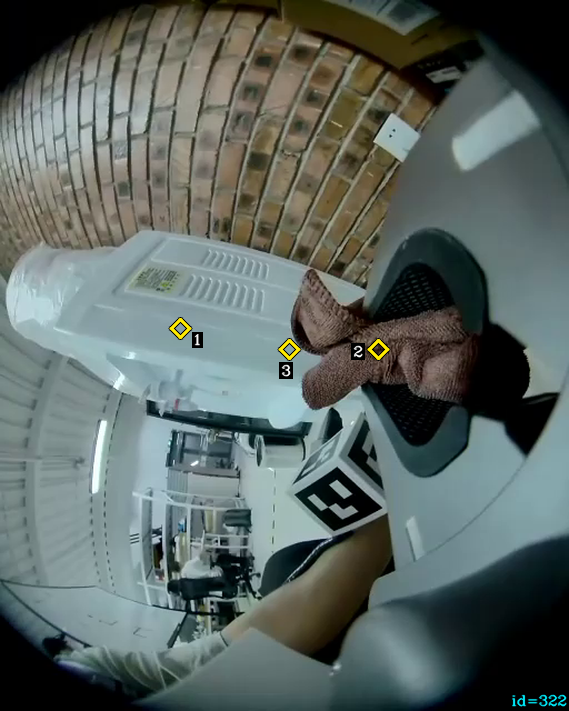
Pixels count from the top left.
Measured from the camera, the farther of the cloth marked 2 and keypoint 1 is keypoint 1.
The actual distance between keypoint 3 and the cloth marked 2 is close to 13.5cm.
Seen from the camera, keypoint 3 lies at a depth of 21.5cm.
